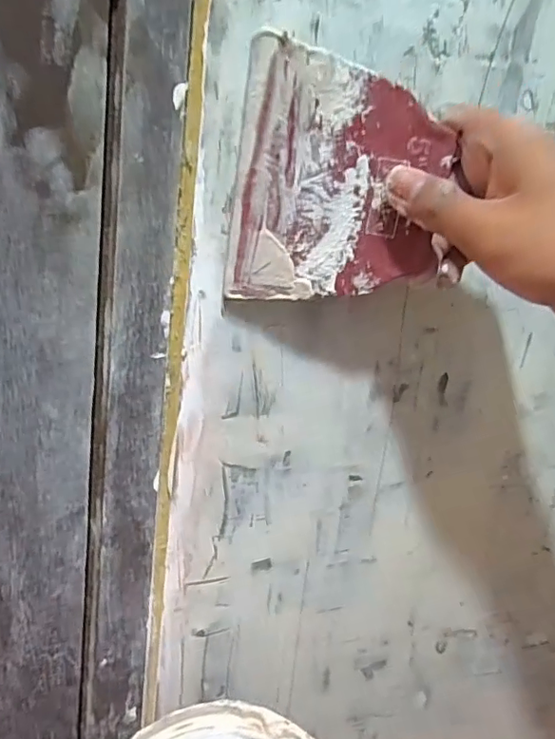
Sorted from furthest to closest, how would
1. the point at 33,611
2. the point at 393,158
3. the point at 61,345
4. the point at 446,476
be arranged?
1. the point at 446,476
2. the point at 33,611
3. the point at 61,345
4. the point at 393,158

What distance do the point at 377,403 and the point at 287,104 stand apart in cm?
18.6

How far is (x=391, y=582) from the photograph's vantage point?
386 millimetres

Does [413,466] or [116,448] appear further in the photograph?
[413,466]

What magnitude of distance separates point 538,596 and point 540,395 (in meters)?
0.169

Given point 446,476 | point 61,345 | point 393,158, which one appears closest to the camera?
point 393,158

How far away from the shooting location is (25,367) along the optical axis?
296mm

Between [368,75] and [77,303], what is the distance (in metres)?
0.189

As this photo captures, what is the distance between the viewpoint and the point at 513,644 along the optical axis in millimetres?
433

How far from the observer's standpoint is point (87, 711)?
354 mm

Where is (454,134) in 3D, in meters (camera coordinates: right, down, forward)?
(0.086, -0.114, 0.260)

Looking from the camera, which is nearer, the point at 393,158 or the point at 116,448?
the point at 393,158

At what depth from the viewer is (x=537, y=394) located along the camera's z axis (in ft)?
1.254

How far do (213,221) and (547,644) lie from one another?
43.3 cm

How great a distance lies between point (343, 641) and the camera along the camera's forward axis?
0.389 metres

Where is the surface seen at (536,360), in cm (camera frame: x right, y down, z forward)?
(18.1, -0.6, 37.5)

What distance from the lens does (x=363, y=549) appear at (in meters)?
0.373

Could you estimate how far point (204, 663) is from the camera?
361mm

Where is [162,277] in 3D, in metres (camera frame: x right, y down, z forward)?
(-0.064, -0.051, 0.297)

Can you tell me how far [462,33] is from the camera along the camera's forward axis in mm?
306

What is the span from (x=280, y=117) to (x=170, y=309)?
0.116 meters

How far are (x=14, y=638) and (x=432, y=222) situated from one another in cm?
34.2

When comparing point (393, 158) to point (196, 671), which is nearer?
point (393, 158)
